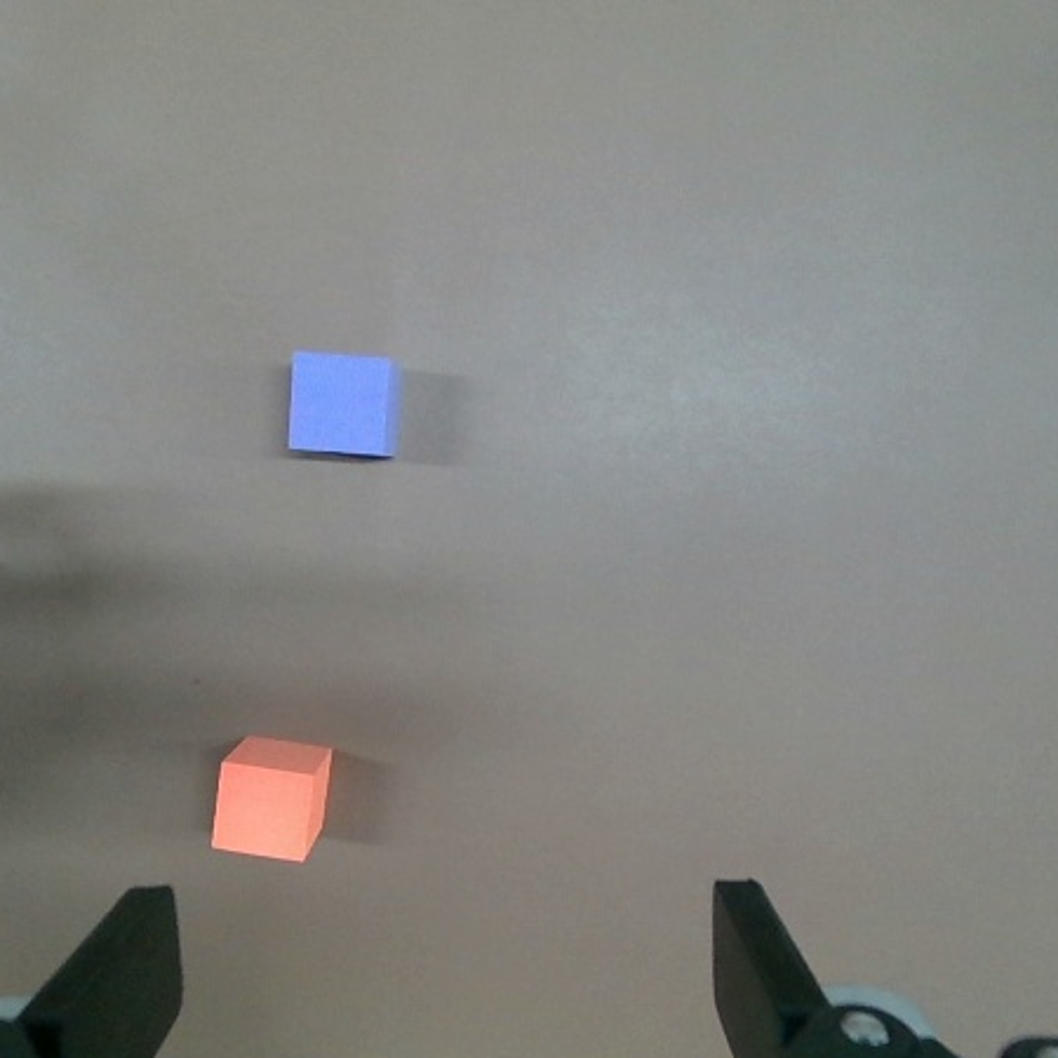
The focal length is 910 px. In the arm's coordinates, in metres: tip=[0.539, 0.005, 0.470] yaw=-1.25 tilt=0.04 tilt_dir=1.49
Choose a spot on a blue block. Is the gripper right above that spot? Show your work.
Blue block: at (346, 398)
Spot straight below the gripper: (507, 584)
Offset right in the picture ≈ -0.096 m
Offset up in the picture ≈ 0.124 m
Picture right, in the arm's axes = (cos(yaw), sin(yaw)) = (cos(-1.25), sin(-1.25)) = (0.315, -0.949)
Picture up, in the arm's axes = (-sin(yaw), cos(yaw)) = (0.949, 0.315)
Move = offset right × picture right + offset up × picture up = -0.096 × (0.315, -0.949) + 0.124 × (0.949, 0.315) = (0.087, 0.130) m
New position = tip + move = (0.539, 0.005) + (0.087, 0.130) = (0.626, 0.135) m
Distance to move = √(0.087² + 0.130²) = 0.156 m
Lined up (within 0.02 m)? 0.156 ≥ 0.02, so no
